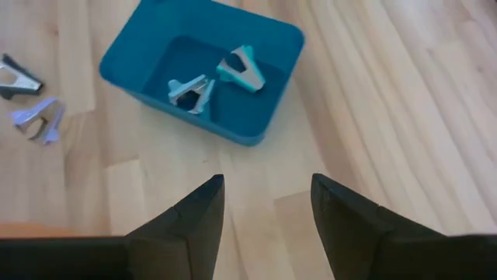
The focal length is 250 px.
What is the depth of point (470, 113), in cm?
27.8
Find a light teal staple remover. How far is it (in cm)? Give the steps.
Pixel: (249, 78)
Edge pixels: (221, 79), (256, 65)
Apparent size = √((256 - 221)² + (79 - 65)²) = 38 px
Actual size ≈ 4.6 cm
Distance = focal length · actual size / apparent size = 250 · 4.6 / 38 = 30.3 cm
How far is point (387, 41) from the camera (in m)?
0.310
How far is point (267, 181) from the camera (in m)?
0.275
